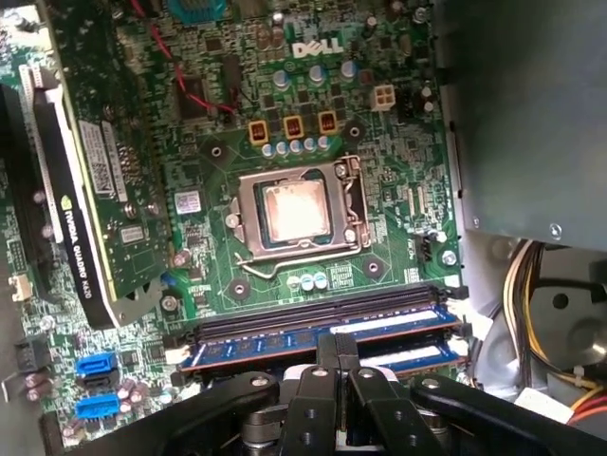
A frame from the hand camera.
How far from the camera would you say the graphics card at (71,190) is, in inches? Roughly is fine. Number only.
5

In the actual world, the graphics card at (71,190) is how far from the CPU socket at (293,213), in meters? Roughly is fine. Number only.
0.10

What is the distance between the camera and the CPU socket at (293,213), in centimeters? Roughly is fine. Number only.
20

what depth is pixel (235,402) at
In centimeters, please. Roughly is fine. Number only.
10

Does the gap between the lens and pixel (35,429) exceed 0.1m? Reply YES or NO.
YES.

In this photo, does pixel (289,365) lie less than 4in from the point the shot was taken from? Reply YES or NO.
NO.

